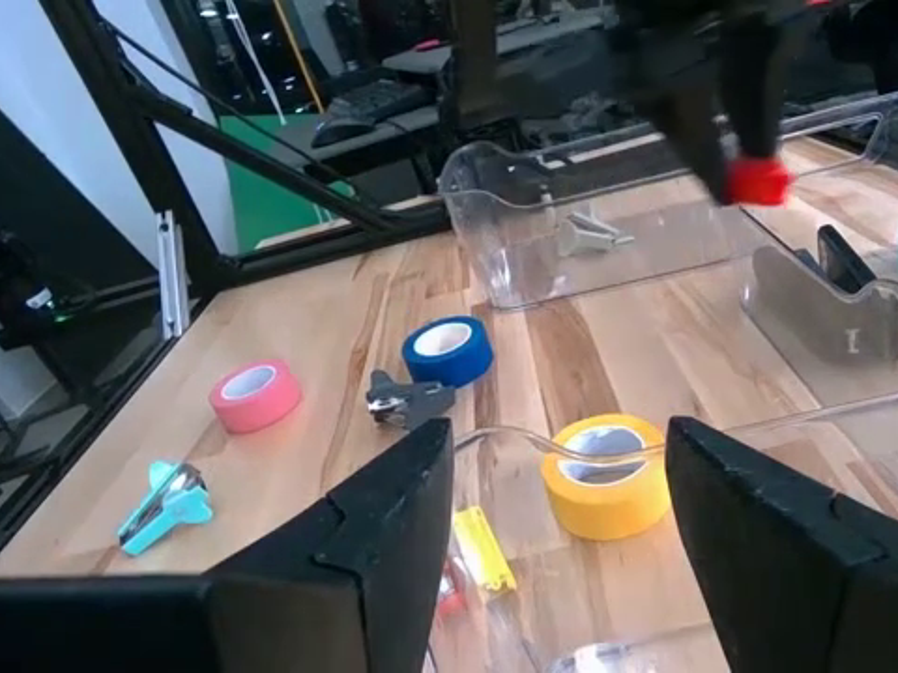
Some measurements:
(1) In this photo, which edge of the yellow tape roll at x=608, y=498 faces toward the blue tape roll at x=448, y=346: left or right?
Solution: left
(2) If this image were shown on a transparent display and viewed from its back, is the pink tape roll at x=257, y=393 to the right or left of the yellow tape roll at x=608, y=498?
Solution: right
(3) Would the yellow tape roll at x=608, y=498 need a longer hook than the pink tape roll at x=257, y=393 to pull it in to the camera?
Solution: no
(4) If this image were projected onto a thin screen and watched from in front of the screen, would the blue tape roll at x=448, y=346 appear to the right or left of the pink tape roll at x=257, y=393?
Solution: right
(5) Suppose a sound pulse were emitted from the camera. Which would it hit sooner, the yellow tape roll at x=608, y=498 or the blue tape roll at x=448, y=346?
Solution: the yellow tape roll
